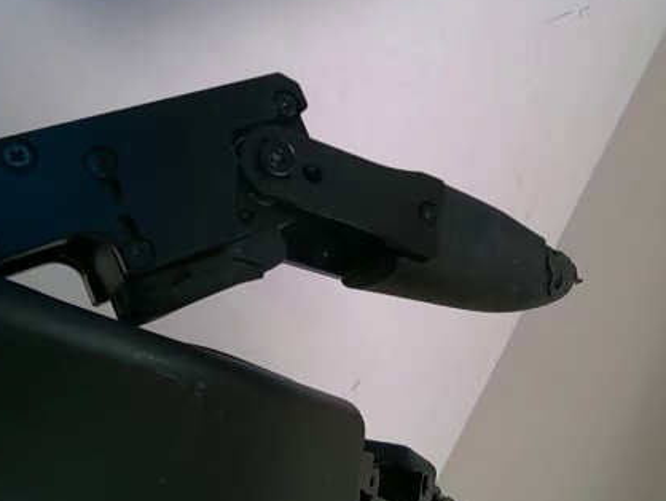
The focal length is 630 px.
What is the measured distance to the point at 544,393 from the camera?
0.646m

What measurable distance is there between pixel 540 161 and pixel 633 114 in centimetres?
25.6

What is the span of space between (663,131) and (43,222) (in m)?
0.801

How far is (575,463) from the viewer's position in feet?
2.048

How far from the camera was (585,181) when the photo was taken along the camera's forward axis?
67.6 centimetres

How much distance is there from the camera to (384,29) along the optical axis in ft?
1.173

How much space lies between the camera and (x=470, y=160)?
46.7 centimetres

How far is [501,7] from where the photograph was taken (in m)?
0.456

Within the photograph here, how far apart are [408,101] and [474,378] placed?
0.283 meters

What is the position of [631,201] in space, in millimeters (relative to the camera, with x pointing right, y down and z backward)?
(337, -55, -710)

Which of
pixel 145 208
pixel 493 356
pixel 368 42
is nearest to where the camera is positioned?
pixel 145 208

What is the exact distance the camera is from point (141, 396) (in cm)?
6.4

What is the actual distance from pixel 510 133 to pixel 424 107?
0.134m

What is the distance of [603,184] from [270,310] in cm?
52.2

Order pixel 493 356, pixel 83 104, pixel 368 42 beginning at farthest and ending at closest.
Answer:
pixel 493 356
pixel 368 42
pixel 83 104

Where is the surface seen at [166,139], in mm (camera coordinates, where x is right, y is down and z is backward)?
(-21, -14, -79)

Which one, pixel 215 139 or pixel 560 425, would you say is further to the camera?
pixel 560 425

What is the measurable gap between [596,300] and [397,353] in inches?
12.80

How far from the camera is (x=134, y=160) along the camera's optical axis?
0.076 meters

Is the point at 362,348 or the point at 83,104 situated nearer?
the point at 83,104

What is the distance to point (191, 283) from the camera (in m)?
0.081

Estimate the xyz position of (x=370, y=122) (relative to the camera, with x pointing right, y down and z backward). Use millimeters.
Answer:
(22, -74, -364)
